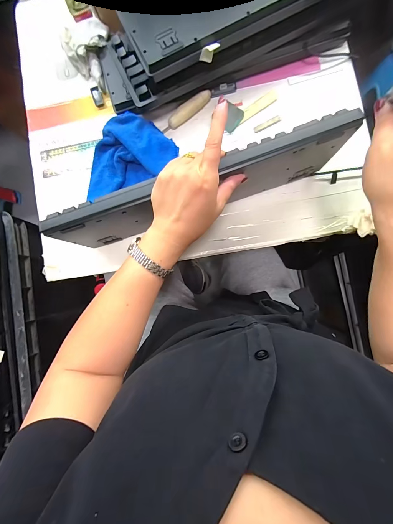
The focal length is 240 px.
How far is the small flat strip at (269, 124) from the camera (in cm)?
43.9
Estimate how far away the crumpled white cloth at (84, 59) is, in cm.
45.0
